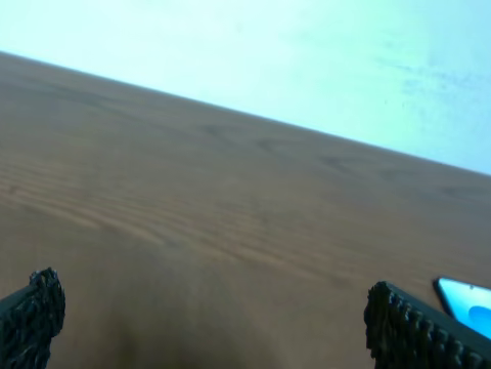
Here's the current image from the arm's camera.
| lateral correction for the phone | right |
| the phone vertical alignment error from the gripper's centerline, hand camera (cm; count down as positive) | +17.3 |
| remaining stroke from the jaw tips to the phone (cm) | 16.3 |
